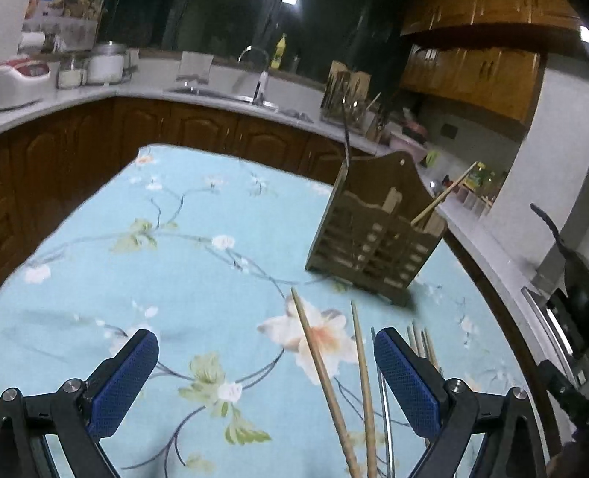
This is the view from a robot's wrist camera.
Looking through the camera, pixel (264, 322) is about 9.9 in away.
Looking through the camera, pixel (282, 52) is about 55.9 in away.
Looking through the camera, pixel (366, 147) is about 51.2 in away.
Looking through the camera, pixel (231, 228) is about 14.3 in away.
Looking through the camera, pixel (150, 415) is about 5.3 in away.
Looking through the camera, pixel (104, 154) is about 43.5 in away.
